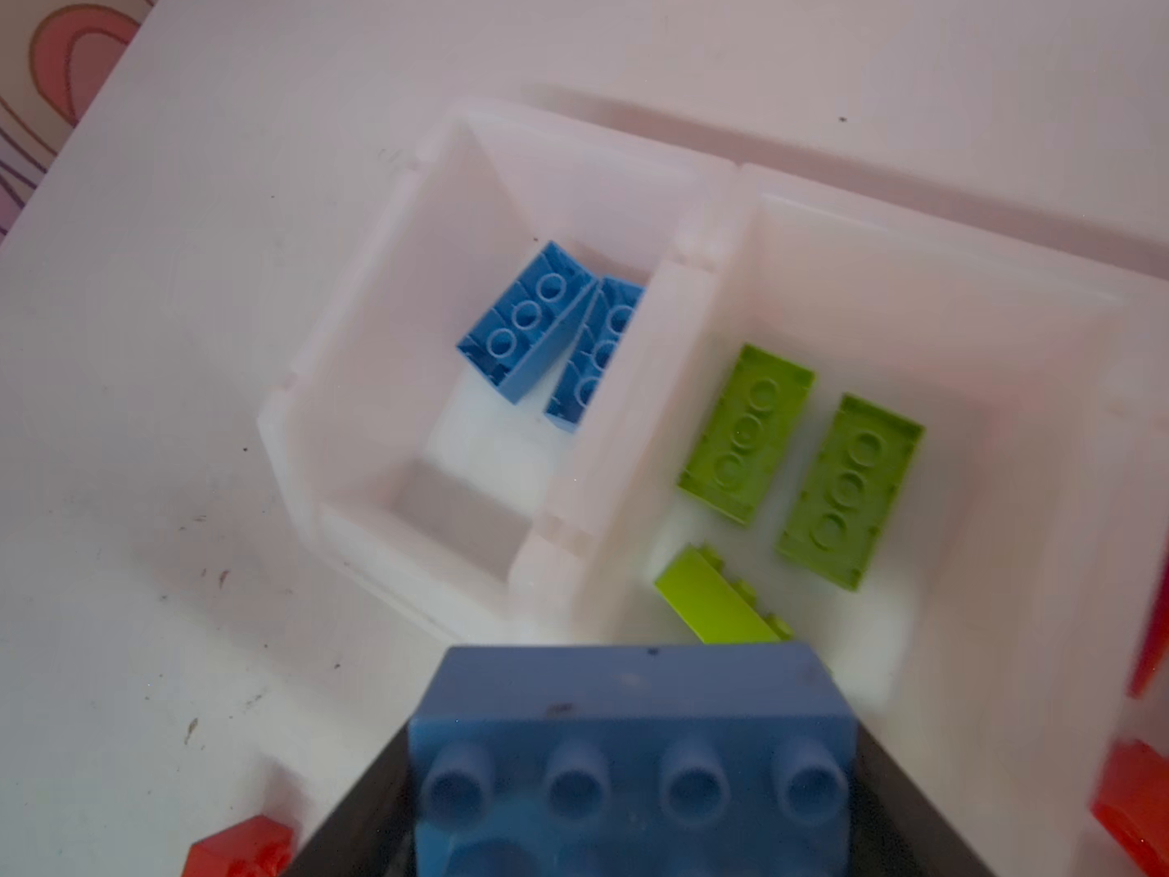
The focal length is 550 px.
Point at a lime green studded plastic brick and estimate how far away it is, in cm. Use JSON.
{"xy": [840, 514], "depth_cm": 20.2}
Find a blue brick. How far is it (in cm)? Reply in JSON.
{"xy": [616, 299], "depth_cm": 24.0}
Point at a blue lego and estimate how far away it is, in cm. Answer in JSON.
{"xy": [632, 780], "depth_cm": 7.6}
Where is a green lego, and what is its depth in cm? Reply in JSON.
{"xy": [714, 606], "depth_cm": 18.6}
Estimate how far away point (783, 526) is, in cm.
21.8
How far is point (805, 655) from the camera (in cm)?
9.2
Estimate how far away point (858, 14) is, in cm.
27.9
